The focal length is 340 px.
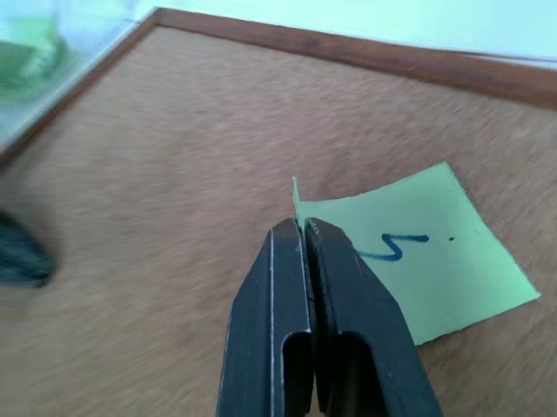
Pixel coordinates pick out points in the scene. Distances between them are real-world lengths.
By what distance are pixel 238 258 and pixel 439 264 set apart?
0.239ft

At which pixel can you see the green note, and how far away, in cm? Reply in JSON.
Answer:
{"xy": [440, 270], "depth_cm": 10.9}

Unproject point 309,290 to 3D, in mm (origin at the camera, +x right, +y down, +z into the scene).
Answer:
(7, 16, 67)

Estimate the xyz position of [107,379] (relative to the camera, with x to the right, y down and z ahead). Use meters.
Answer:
(-0.063, 0.065, 0.127)

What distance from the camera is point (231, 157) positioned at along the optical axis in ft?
0.543

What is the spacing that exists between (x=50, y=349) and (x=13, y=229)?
0.065 m

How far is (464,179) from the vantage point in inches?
4.81

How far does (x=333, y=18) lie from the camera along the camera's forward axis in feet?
0.647

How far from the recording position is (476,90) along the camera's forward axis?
0.457 feet

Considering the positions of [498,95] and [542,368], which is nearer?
[542,368]

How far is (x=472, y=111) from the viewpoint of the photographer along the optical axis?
0.135 meters

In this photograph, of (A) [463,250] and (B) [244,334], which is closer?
(B) [244,334]

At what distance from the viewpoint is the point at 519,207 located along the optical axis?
0.365ft

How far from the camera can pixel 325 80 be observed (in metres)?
0.172

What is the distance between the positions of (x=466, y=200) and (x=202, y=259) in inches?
4.03

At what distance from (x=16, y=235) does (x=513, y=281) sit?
20.8cm

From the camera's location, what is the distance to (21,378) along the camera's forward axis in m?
0.140

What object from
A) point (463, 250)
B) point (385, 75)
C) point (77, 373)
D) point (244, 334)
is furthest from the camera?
point (385, 75)
